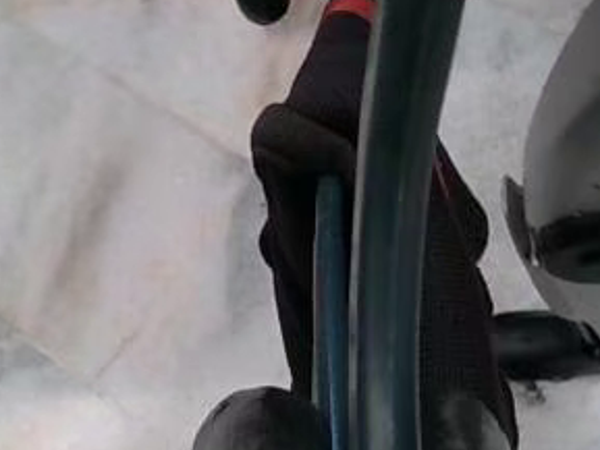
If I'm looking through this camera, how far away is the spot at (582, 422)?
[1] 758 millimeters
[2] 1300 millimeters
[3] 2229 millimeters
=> [1]
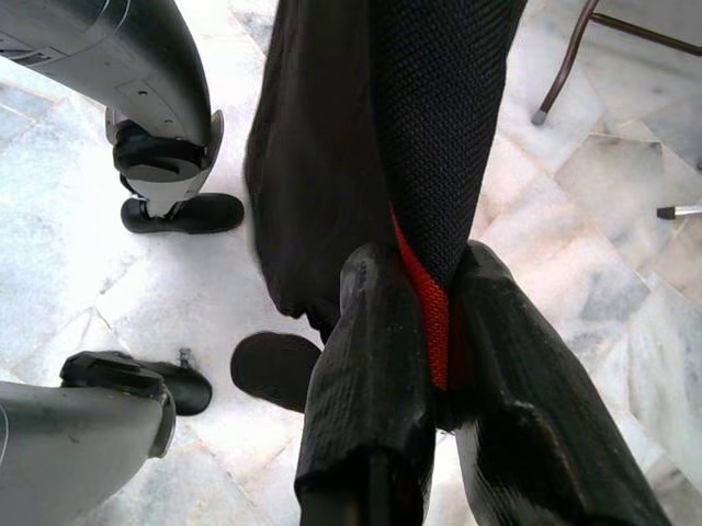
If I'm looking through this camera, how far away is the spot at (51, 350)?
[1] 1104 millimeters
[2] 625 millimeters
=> [2]
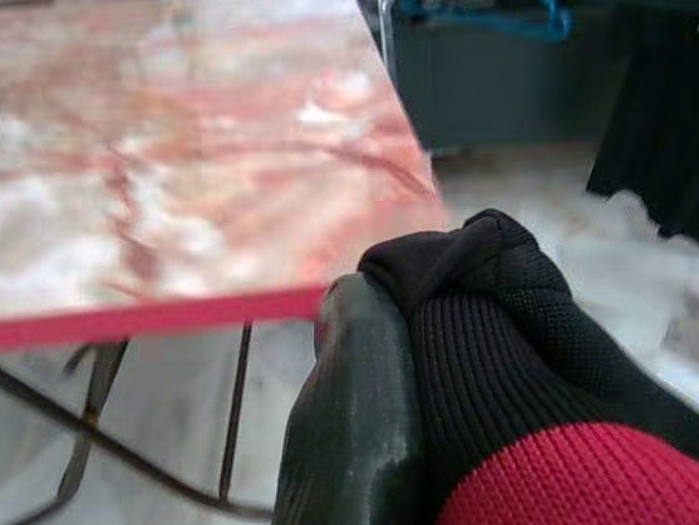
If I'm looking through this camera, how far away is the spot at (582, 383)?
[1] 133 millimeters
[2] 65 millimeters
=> [2]
